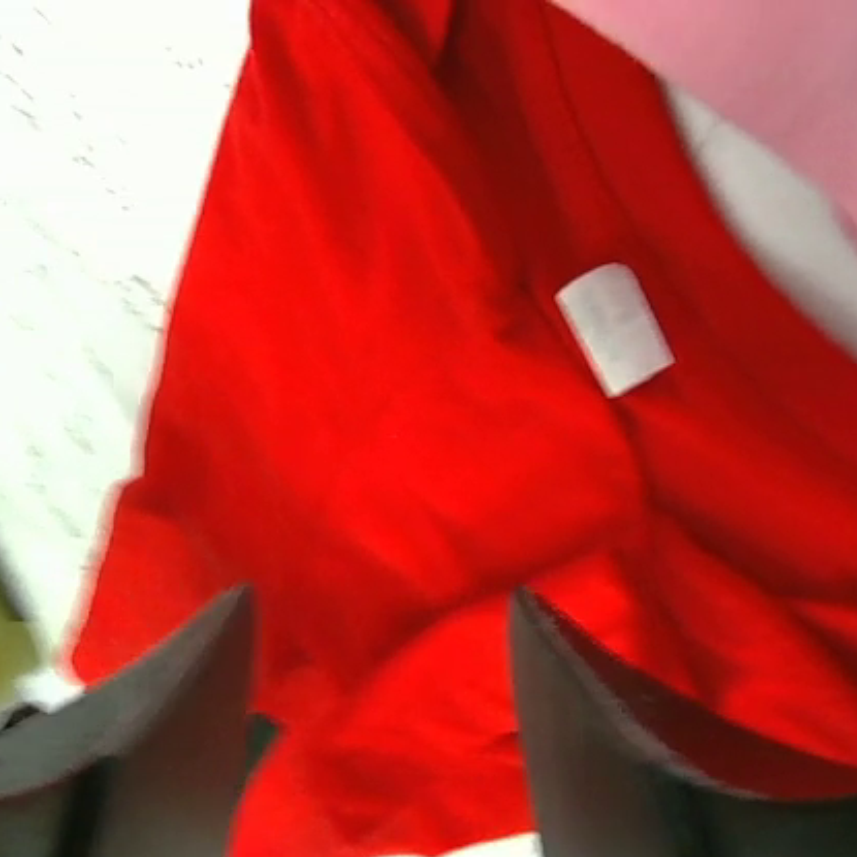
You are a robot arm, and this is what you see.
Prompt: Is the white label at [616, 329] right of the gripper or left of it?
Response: right

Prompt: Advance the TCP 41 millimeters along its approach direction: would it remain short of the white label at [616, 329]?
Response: yes

